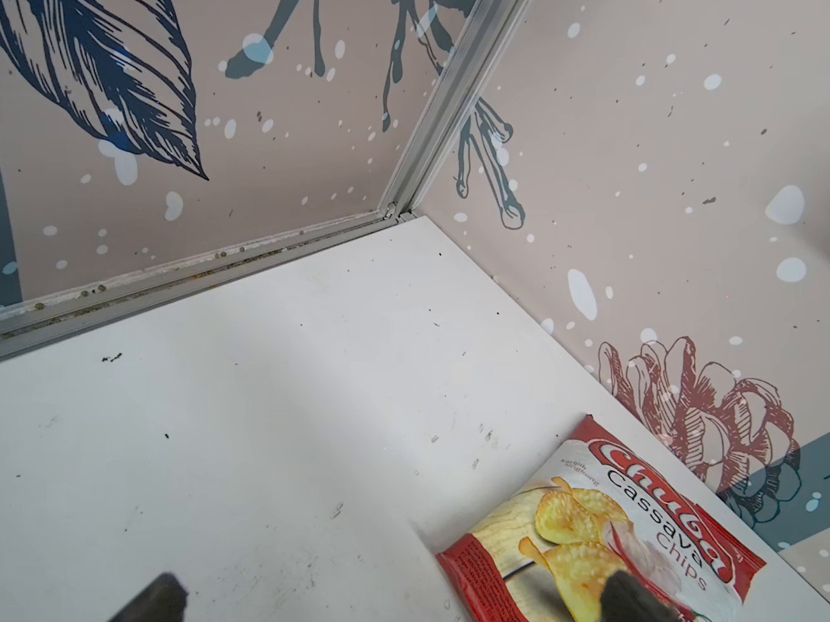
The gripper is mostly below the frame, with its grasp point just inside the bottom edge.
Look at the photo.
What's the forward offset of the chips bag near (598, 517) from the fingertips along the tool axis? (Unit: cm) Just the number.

16.7

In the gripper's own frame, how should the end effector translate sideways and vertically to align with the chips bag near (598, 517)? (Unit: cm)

15.6 to the right, then 15.9 down

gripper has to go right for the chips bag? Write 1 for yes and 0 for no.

1

